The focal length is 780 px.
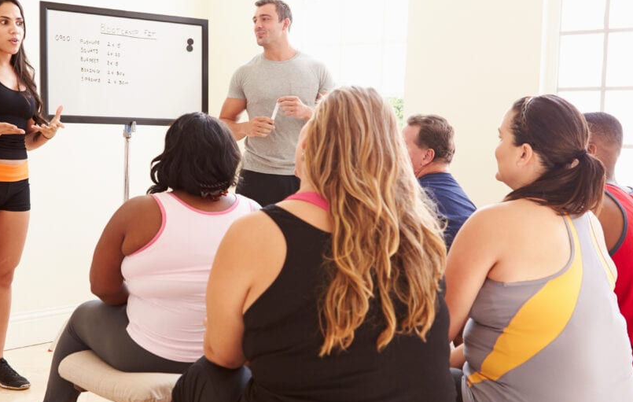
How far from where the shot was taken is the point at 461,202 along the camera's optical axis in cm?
277

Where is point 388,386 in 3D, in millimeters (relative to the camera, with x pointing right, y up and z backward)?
(126, -328, -1382)

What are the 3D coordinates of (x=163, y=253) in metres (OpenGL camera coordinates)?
(-0.41, -0.14, -2.11)

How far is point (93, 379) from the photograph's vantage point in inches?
86.3

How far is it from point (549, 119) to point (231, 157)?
857 mm

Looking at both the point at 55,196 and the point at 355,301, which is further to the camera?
the point at 55,196

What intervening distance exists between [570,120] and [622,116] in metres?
2.72

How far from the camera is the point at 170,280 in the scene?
6.99ft

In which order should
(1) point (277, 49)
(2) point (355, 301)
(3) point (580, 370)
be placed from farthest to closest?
(1) point (277, 49), (3) point (580, 370), (2) point (355, 301)

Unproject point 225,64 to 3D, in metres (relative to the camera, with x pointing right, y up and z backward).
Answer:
(-0.62, 0.92, -5.28)

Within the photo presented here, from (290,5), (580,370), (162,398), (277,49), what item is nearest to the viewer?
(580,370)

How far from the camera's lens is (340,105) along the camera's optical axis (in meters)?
1.47

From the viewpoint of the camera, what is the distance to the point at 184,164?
2147mm

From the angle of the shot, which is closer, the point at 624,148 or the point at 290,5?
the point at 624,148

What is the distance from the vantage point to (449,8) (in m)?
4.54

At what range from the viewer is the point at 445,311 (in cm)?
147

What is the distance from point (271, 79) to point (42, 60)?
1074 millimetres

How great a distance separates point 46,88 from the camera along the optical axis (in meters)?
3.56

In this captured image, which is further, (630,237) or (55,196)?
(55,196)

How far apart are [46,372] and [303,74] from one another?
1900mm

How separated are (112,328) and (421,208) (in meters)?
1.15

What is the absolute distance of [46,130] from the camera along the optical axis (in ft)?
10.8

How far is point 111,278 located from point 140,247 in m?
0.17
